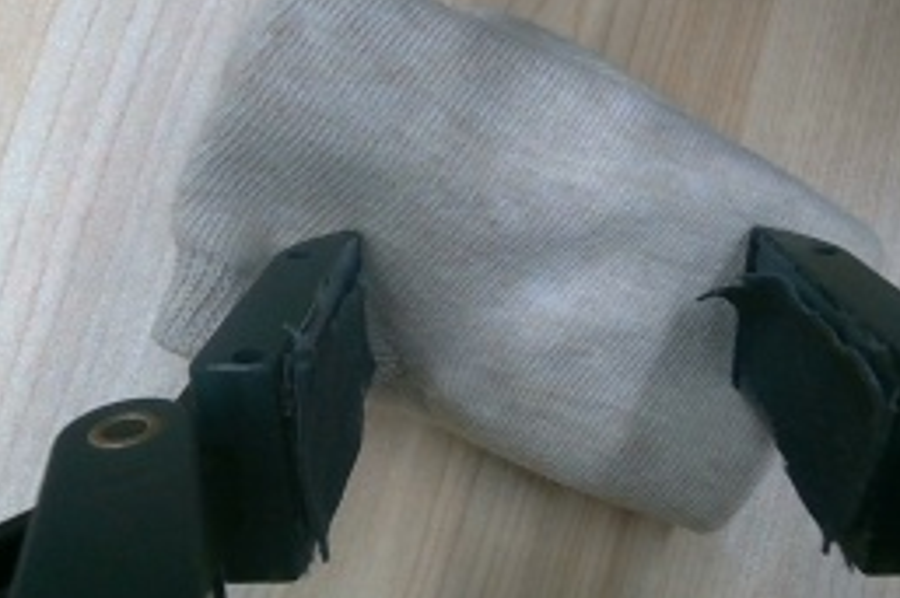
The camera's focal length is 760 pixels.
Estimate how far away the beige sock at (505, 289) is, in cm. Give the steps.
Real size ≈ 5.3 cm
Edges: (458, 424), (589, 55)
Size in the image = sqrt((589 - 458)^2 + (424 - 55)^2) = 392 px
Depth = focal length * real size / size in the image = 760 * 5.3 / 392 = 10.3 cm
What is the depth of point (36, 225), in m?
0.132
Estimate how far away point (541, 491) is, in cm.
12.5
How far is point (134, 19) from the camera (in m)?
0.140
